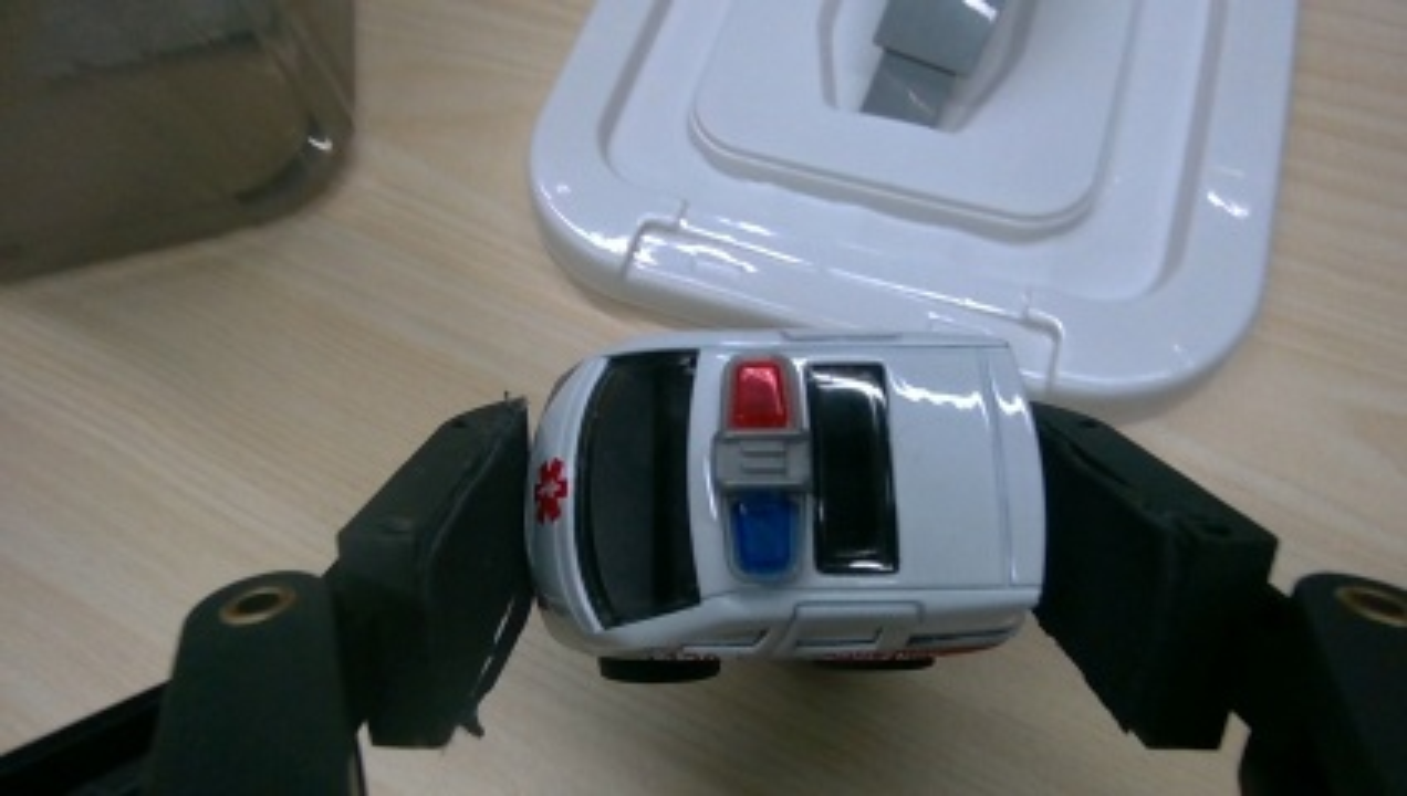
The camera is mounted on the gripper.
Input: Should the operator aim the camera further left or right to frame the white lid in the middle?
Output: Right.
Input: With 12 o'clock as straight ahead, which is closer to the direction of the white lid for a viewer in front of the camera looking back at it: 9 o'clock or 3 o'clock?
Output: 9 o'clock.
